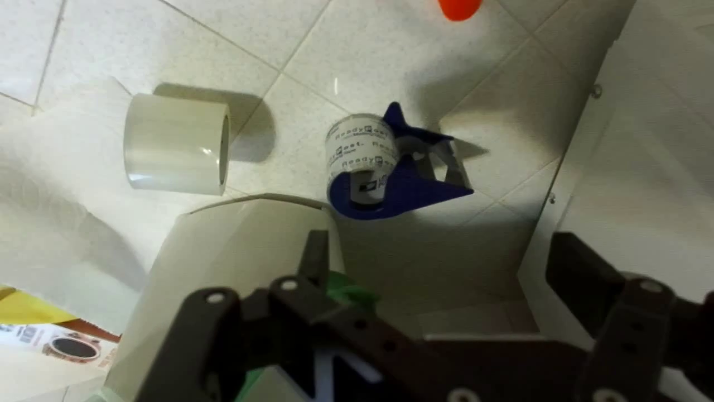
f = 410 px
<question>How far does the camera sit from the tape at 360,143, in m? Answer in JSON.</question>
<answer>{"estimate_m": 0.260}</answer>
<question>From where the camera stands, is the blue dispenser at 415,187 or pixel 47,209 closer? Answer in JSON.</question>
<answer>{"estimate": "blue dispenser at 415,187"}</answer>
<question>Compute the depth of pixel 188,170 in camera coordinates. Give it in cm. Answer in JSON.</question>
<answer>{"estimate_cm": 23.2}</answer>
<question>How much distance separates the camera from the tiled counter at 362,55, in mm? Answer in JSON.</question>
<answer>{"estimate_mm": 248}</answer>
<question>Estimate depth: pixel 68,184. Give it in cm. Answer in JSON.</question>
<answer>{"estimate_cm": 29.9}</answer>
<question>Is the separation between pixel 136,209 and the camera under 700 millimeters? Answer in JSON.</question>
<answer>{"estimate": true}</answer>
